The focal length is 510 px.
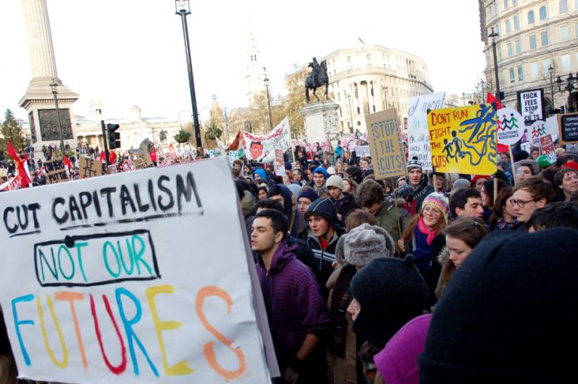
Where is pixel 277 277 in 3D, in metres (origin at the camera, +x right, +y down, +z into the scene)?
(-0.07, 0.53, 3.17)

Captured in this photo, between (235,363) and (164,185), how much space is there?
2.91 ft

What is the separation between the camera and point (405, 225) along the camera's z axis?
5102mm

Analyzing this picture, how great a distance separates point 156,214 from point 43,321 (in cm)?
98

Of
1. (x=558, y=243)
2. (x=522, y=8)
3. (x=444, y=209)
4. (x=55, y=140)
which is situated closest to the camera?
(x=558, y=243)

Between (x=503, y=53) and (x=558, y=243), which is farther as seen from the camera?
(x=503, y=53)

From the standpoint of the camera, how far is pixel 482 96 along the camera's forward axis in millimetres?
51938

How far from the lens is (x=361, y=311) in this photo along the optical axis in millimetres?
2234

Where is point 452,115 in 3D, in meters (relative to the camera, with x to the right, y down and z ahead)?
(1.94, -0.90, 6.01)

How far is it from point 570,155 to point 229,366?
770 centimetres

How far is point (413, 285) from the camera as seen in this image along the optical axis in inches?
86.0

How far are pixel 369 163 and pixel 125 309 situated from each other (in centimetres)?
1246

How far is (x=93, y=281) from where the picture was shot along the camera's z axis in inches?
102

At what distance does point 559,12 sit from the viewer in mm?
68812

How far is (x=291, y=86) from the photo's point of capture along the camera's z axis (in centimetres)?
6500

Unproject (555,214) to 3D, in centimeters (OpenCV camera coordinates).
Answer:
(157, 13, 298)

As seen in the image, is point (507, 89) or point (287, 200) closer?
point (287, 200)

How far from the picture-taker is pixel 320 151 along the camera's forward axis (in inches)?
904

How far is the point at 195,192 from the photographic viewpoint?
7.63 ft

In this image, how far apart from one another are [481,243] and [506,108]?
27.7 feet

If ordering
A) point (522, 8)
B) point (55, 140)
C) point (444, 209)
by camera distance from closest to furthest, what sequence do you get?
1. point (444, 209)
2. point (55, 140)
3. point (522, 8)

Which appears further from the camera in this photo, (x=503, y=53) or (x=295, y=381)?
(x=503, y=53)

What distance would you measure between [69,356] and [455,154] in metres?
4.65
